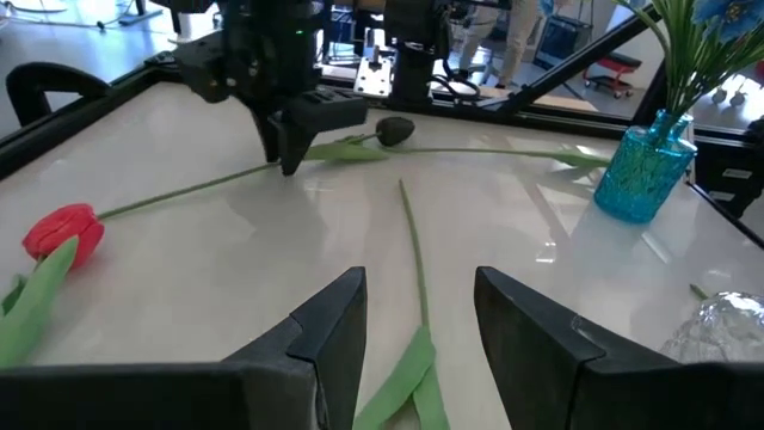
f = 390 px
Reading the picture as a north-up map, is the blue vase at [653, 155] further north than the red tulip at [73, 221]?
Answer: Yes.
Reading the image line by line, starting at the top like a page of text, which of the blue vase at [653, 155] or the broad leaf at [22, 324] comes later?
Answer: The broad leaf.
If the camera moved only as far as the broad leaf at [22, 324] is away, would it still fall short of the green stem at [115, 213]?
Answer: Yes.
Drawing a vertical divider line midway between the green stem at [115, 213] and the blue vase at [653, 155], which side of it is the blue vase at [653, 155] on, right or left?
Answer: Right.
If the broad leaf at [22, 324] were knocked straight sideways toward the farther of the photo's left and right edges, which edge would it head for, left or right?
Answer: Right.
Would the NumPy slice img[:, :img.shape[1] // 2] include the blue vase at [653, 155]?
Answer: No.
